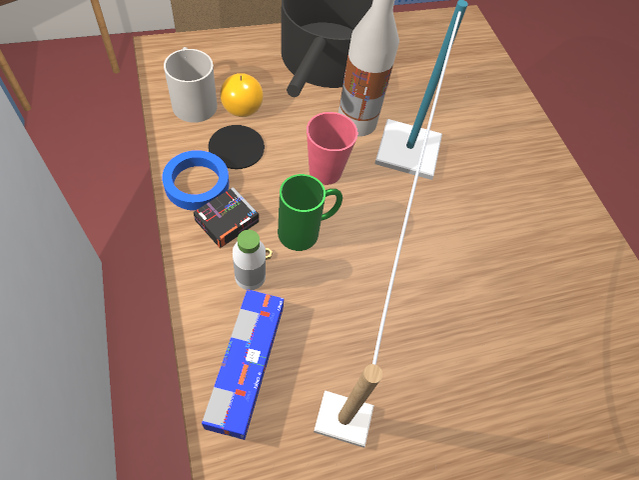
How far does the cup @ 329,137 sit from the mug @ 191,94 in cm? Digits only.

24.7

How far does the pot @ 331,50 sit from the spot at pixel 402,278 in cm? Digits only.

43.4

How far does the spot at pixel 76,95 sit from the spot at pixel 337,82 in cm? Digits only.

151.4

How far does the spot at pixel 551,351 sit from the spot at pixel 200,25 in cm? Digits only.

202.4

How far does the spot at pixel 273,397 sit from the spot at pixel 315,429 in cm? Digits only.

7.2

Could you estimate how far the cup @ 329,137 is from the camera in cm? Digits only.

87.6

